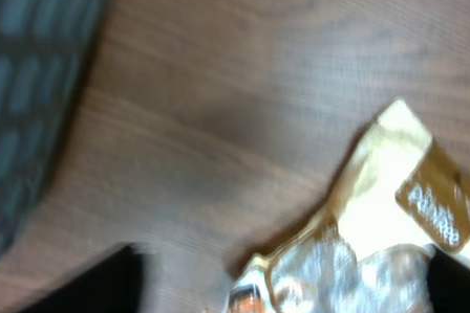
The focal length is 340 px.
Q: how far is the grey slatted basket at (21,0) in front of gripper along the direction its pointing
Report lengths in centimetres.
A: Roughly 6.6 centimetres.
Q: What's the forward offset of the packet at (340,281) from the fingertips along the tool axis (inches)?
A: The packet at (340,281): 4.4 inches.
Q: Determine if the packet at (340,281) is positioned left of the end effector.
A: No.
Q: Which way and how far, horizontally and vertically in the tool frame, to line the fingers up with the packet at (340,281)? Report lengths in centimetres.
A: Aligning the claw with the packet at (340,281) in gripper coordinates takes 5.1 centimetres right and 13.2 centimetres down.
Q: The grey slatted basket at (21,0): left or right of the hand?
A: Left for the grey slatted basket at (21,0).
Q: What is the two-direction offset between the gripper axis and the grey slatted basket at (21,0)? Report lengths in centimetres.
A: Move the gripper 9.3 centimetres left and 6.5 centimetres up.
